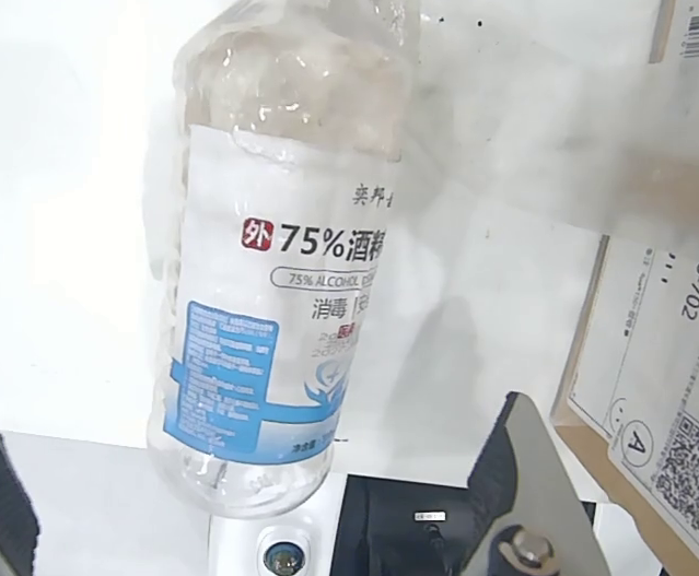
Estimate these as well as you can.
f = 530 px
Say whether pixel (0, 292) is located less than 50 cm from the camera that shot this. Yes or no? Yes
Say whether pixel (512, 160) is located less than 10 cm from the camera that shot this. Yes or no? No
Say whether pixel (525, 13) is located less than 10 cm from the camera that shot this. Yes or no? No
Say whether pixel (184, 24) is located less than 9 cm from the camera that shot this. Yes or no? No
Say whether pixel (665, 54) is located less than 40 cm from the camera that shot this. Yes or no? Yes
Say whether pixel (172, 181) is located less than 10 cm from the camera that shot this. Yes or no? No
